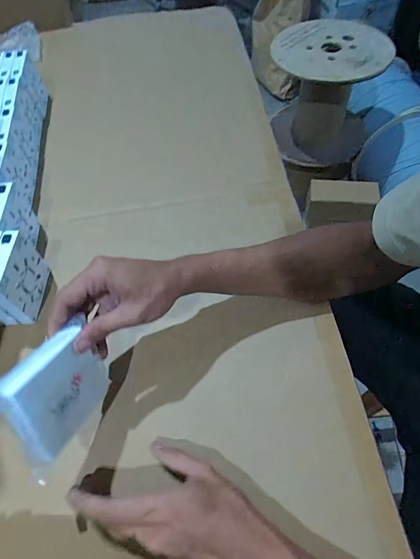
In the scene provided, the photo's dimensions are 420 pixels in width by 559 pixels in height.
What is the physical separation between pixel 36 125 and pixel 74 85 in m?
0.457

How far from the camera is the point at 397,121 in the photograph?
1.234 m

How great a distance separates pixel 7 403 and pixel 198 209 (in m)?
0.364

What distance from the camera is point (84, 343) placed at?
328mm

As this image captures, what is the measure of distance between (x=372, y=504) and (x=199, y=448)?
0.170m

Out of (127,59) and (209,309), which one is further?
(127,59)

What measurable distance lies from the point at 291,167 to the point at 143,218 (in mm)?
828

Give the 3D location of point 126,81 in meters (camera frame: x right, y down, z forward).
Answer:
(-0.244, -0.579, 1.043)

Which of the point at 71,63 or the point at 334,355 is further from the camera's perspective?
the point at 71,63

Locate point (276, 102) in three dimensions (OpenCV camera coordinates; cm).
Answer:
(33.6, -89.6, 181.0)

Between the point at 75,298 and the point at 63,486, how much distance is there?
19.8 centimetres

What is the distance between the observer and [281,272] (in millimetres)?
399

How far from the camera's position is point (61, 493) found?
35.9 cm

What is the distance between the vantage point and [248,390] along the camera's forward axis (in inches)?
15.81

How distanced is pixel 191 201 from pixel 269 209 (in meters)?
0.121

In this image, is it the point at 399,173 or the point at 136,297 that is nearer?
the point at 136,297

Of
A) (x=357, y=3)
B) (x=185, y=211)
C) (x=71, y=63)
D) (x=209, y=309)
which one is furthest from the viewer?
(x=357, y=3)

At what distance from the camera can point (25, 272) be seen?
451 millimetres

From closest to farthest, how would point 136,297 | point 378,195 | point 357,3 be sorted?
1. point 136,297
2. point 378,195
3. point 357,3

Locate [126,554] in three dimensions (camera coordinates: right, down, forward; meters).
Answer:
(-0.076, 0.253, 0.328)

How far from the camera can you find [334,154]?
1283mm

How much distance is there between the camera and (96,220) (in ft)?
1.823

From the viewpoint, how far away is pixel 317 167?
48.43 inches
